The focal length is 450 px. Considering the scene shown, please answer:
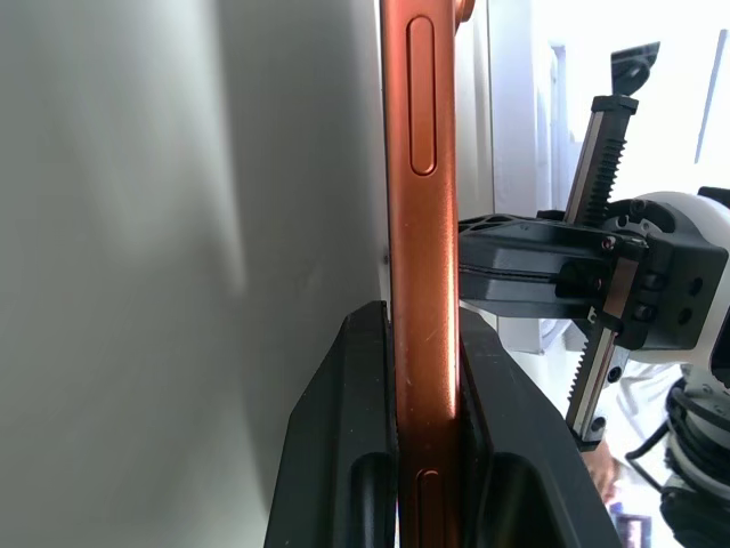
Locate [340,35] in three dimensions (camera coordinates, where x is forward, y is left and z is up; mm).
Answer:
(114, 7, 62)

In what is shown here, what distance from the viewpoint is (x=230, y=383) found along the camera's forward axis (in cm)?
8.6

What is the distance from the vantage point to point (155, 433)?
0.243 feet

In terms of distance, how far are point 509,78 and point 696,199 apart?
108mm

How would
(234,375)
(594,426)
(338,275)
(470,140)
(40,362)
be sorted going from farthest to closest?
(470,140)
(594,426)
(338,275)
(234,375)
(40,362)

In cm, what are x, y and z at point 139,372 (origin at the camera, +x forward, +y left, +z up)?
(7.2, 3.7, -1.6)

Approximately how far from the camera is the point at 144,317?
72mm

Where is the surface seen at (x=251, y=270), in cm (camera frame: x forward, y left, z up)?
(9.0, 2.3, 0.1)

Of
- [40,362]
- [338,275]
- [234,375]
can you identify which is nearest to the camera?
[40,362]

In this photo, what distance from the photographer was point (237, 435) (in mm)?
87

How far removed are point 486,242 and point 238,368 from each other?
7.7 centimetres

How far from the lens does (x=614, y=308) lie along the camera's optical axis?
14.1cm

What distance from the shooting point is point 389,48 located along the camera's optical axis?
64mm

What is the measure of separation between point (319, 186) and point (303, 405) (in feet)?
0.184

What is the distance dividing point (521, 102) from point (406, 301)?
0.188 m

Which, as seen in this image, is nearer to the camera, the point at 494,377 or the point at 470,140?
the point at 494,377

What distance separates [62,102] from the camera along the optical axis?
6.2 cm

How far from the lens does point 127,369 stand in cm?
7.1

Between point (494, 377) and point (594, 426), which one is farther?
point (594, 426)

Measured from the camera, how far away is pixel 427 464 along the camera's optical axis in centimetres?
6.5

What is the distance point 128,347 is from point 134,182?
2.6 centimetres

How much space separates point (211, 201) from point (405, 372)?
0.047 m

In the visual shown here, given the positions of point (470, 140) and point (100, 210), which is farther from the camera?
point (470, 140)
